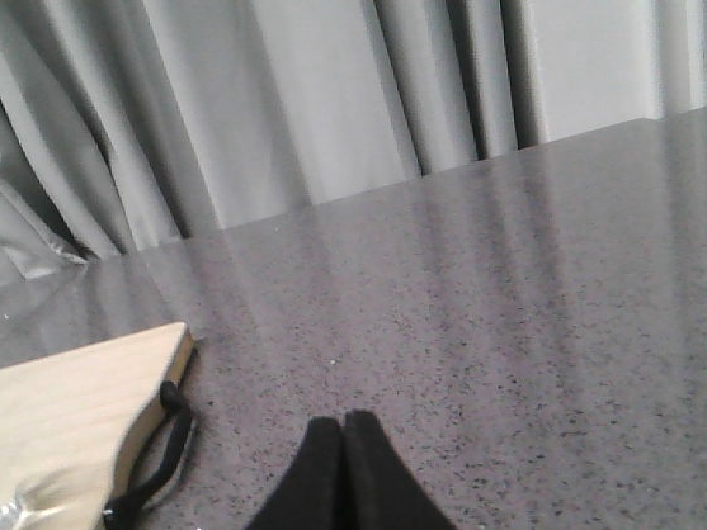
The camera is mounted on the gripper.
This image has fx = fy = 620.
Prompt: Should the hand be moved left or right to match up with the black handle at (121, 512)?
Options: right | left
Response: left

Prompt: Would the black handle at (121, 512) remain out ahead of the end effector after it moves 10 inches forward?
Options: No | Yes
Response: No

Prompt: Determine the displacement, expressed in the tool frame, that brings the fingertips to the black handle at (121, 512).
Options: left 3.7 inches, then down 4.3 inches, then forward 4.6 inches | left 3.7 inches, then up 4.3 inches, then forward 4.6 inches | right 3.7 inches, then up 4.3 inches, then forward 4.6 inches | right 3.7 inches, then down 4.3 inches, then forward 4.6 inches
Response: left 3.7 inches, then down 4.3 inches, then forward 4.6 inches

